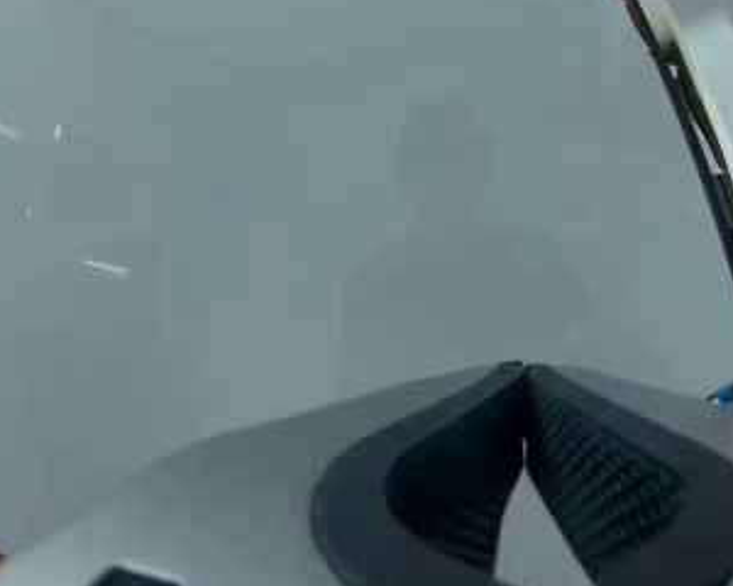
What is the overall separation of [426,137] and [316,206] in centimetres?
9.9

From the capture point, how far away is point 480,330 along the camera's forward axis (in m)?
0.253

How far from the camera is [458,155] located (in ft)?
0.883

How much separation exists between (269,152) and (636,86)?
377 mm

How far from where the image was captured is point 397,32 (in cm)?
28.3

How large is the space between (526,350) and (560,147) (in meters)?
0.178

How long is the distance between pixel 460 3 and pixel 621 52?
205 mm

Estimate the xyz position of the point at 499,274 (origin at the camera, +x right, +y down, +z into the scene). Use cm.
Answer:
(9.4, -1.1, 25.8)

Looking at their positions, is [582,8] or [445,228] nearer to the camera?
[445,228]

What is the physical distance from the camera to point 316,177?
0.265m

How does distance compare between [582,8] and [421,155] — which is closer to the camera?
[421,155]

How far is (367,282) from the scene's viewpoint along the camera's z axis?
257mm

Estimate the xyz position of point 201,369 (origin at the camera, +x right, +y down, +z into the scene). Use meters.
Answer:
(-0.103, 0.050, 0.249)

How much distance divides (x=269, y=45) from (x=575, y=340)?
343 millimetres

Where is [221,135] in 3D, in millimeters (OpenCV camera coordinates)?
(-112, -107, 268)

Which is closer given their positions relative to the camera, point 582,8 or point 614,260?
point 614,260

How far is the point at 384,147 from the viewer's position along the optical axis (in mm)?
269

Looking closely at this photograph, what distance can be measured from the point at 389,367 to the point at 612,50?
0.405 meters

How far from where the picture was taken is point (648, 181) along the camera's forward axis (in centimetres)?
26.6

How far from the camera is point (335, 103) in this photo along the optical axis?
27.2cm

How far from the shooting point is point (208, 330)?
0.252 metres
